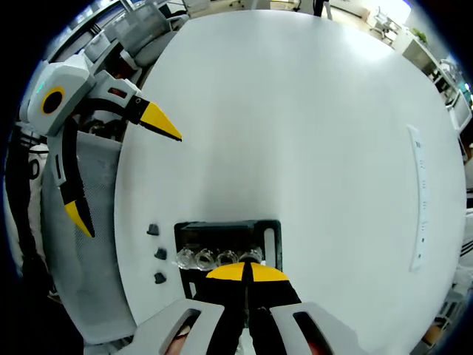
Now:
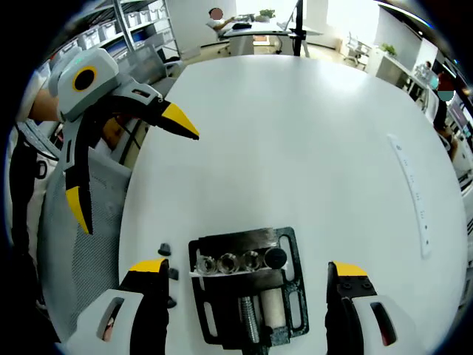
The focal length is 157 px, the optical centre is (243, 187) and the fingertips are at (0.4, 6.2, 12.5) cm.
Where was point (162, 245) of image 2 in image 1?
[151, 226]
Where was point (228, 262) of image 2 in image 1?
[204, 259]
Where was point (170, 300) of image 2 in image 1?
[160, 276]
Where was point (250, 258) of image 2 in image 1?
[226, 258]
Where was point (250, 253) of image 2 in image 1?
[228, 252]
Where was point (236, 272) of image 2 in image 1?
[212, 268]
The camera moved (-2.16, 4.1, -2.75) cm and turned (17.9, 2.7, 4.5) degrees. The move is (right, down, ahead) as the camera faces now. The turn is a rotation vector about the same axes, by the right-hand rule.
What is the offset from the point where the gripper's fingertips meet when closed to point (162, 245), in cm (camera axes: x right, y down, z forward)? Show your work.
Match in image 1: (151, 226)
Lens distortion: large, but it mostly cancels out here
Corrected for the turn = (151, 226) rotated by (-17.9, -2.7, -4.5) degrees = (132, 296)
Parallax in y = 296 - 245 = 51 px
Pixels from centre = 296 - 187 = 109 px
Depth = (focal length * move down - pixels from centre * move ahead) / parallax = (157 * 4.1 - 109 * (-2.75)) / 51 = (643.7 - (-299.75)) / 51 = 943.45 / 51 = 18.5 cm
Right of the camera ~ -11.1 cm
Down from the camera ~ 7.8 cm
Offset = (right, down, depth) - fingertips = (-11.1, 7.8, 18.5) - (0.4, 6.2, 12.5) = (-11.5, 1.6, 6.0) cm
Between the fingers? no
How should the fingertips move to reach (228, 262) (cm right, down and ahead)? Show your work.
Match in image 1: (204, 259)
Lens distortion: small
Corrected for the turn = (204, 259) rotated by (-17.9, -2.7, -4.5) degrees = (195, 337)
Parallax in y = 337 - 262 = 75 px
Pixels from centre = 337 - 187 = 150 px
Depth = (focal length * move down - pixels from centre * move ahead) / parallax = (157 * 4.1 - 150 * (-2.75)) / 75 = (643.7 - (-412.5)) / 75 = 1056.2 / 75 = 14.1 cm
Right of the camera ~ -1.5 cm
Down from the camera ~ 7.2 cm
Offset = (right, down, depth) - fingertips = (-1.5, 7.2, 14.1) - (0.4, 6.2, 12.5) = (-1.9, 1.0, 1.6) cm
Between the fingers? no
